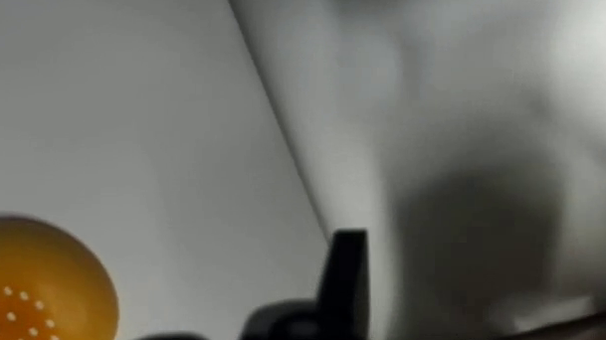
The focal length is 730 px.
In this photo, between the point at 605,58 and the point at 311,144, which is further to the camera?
the point at 311,144

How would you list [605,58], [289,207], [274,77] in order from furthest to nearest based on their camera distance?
[289,207]
[274,77]
[605,58]

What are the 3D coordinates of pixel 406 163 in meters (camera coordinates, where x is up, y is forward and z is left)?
(0.002, 0.235, -0.034)

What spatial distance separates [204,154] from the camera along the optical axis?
0.264 meters

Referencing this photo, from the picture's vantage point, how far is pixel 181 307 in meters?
0.288

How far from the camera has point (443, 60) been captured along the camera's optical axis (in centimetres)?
22.2

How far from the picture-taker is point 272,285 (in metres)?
0.277

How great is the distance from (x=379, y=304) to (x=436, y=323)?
2.1cm

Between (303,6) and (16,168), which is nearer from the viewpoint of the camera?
(303,6)

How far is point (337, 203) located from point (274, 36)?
2.27 inches

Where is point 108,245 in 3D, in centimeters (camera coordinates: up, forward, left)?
(-2.8, 28.4, 7.0)

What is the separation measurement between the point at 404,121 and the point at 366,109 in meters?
0.013

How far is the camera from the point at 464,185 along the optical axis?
23.4 cm

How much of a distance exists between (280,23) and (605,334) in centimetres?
14.9

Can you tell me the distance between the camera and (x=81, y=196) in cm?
27.9

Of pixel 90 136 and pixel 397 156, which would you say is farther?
pixel 90 136

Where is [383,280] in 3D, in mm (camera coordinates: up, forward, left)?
(-38, 250, -28)

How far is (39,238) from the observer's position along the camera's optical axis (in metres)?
0.284

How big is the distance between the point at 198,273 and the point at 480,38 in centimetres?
13.7

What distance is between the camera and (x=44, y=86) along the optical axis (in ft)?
0.877

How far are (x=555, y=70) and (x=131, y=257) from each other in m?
0.168

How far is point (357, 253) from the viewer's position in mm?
144

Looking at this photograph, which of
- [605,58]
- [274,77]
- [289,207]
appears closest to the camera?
[605,58]
